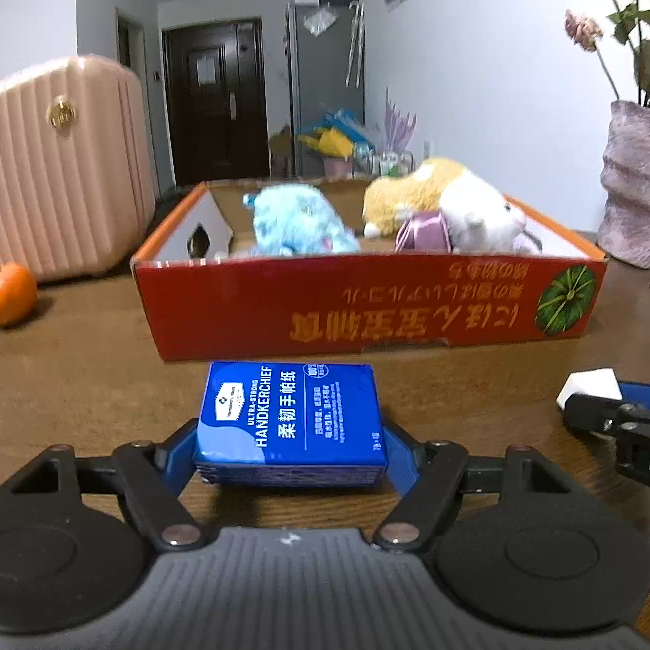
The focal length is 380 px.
Prompt: If the photo were cut vertically halfway between the fluffy blue plush toy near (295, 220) and the white sponge, would the white sponge be on the right or left piece?
Response: Right.

Prompt: If the gripper is at the image centre, which way, left or right, must it move in the image to reach the white sponge?
Response: Right.

Prompt: After the wrist spins the camera 360 degrees about its viewing axis, where does the shallow red cardboard box near (206, 308) appear, right or left?
Response: Left.

Prompt: If the blue plastic-wrapped handkerchief pack and the fluffy blue plush toy were lined up directly in front of the lens without changing how far each is from it, which would be at least partly hidden, the blue plastic-wrapped handkerchief pack or the fluffy blue plush toy?
Response: The fluffy blue plush toy.

Prompt: Using top-left origin pixel coordinates, which of the fluffy blue plush toy or the white sponge has the minimum vertical coordinate?
Response: The fluffy blue plush toy.

